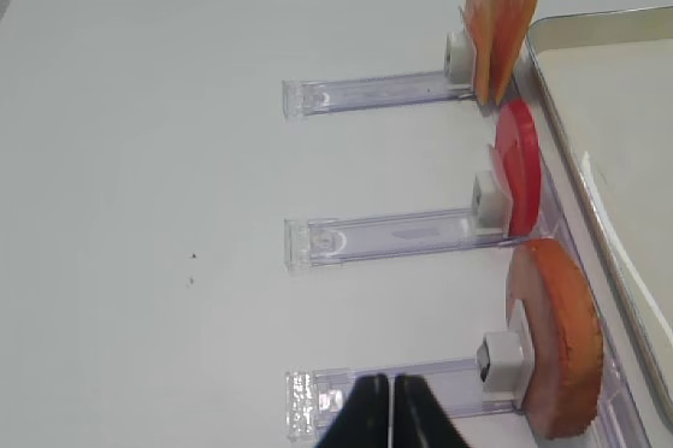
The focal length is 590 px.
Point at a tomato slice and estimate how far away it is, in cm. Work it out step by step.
Location: (518, 147)
Opposite edges: (509, 102), (530, 232)
Apparent span = √((530 − 509)² + (232 − 102)²) = 132 px
Actual span ≈ 7.8 cm
Distance from the camera = focal length × actual span / apparent span = 590 × 7.8 / 132 = 34.9 cm
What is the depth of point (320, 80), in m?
0.50
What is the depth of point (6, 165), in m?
0.45
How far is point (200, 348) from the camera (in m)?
0.35
